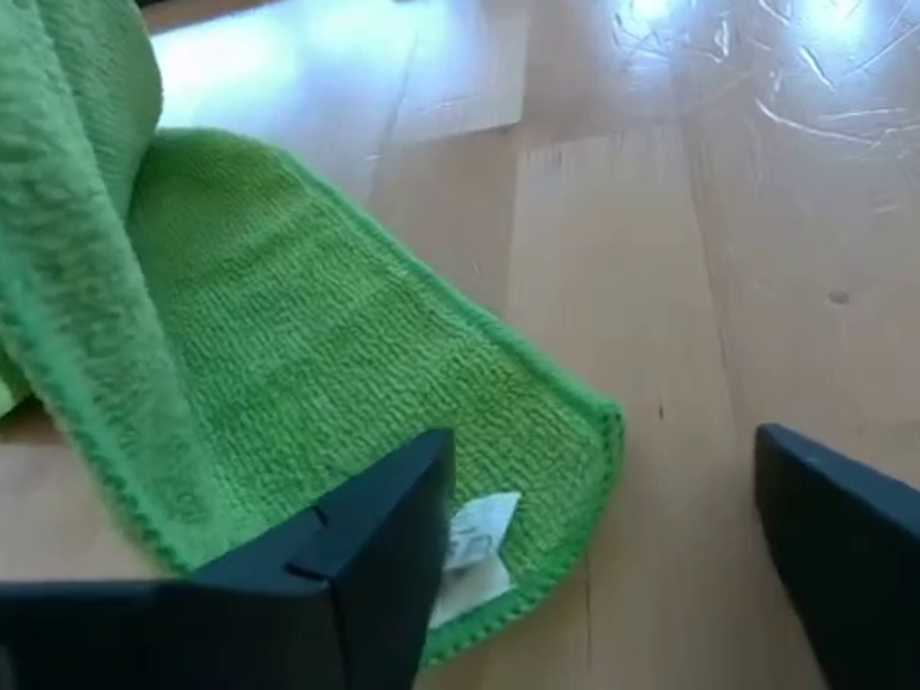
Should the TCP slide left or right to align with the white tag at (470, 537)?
Left
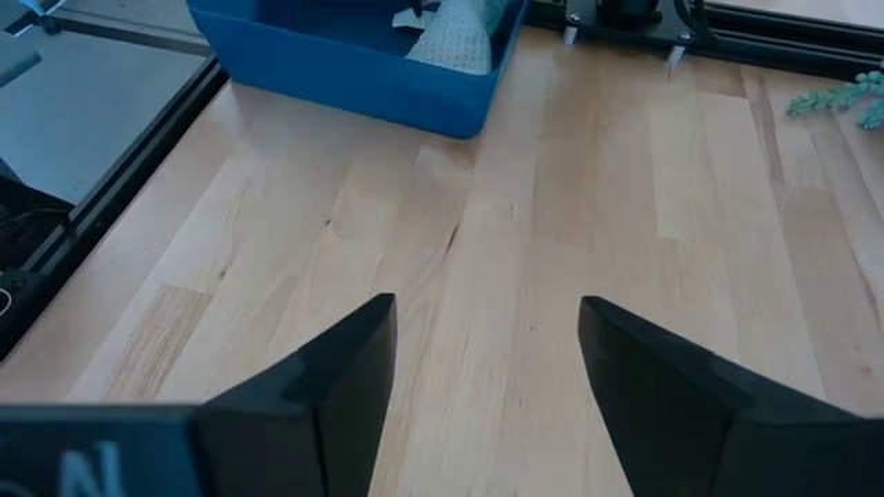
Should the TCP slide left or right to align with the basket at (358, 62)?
Left
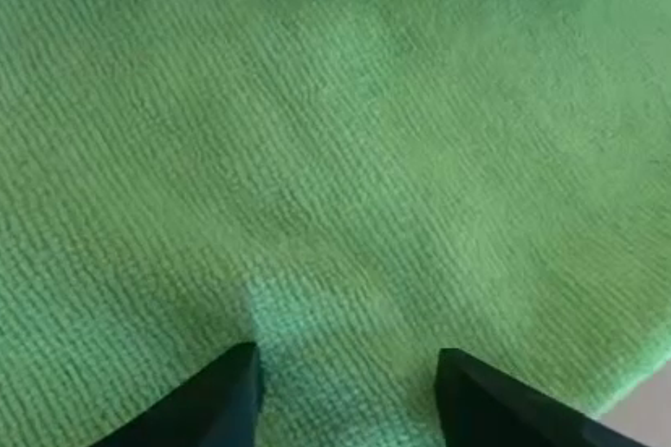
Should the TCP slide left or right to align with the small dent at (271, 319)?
Left
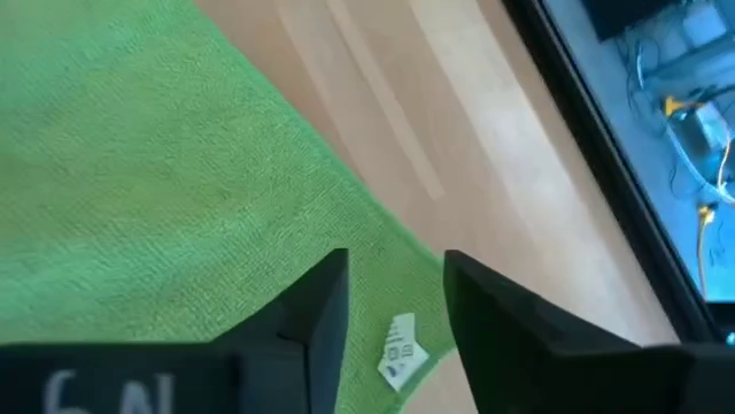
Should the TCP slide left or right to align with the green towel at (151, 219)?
Left
